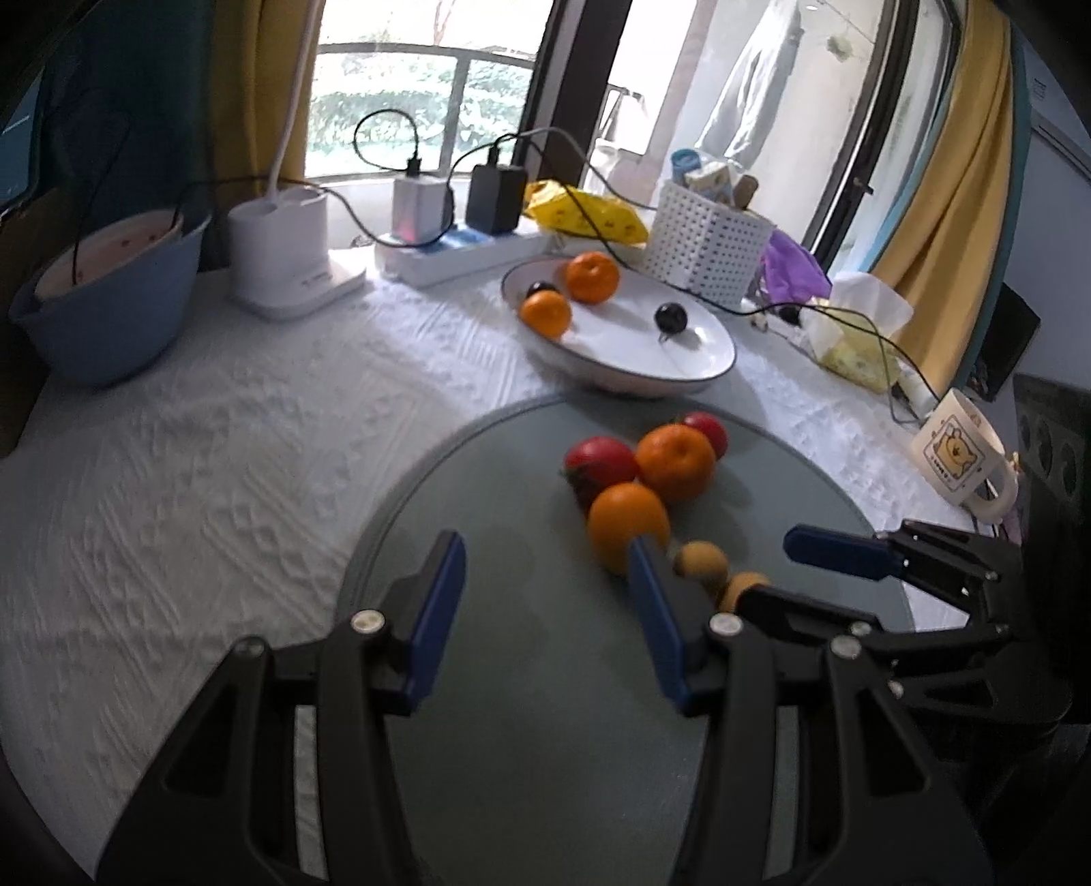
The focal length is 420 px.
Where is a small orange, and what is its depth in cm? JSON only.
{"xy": [622, 512], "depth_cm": 15.6}
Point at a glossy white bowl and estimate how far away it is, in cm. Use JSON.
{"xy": [611, 345], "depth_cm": 29.1}
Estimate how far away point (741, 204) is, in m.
0.351
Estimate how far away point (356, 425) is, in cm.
19.7
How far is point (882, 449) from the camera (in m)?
0.298
